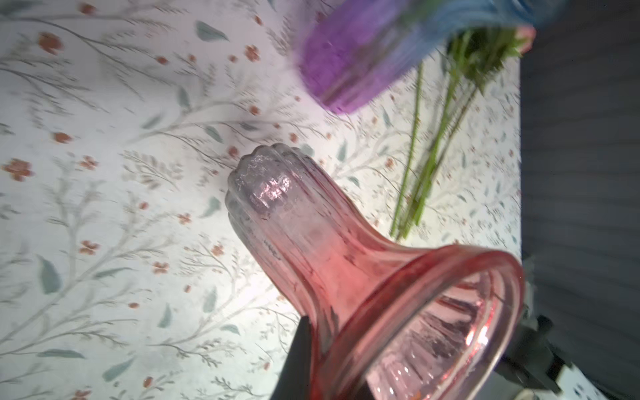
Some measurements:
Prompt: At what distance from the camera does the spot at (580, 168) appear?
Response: ~0.503 m

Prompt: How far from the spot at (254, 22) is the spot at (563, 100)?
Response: ~0.674 m

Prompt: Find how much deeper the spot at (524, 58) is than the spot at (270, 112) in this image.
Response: ~0.273 m

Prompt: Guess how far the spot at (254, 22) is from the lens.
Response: ~0.263 m

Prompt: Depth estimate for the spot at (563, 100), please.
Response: ~0.507 m

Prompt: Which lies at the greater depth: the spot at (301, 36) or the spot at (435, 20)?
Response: The spot at (301, 36)

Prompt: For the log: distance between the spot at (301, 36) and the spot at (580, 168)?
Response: ~0.659 m

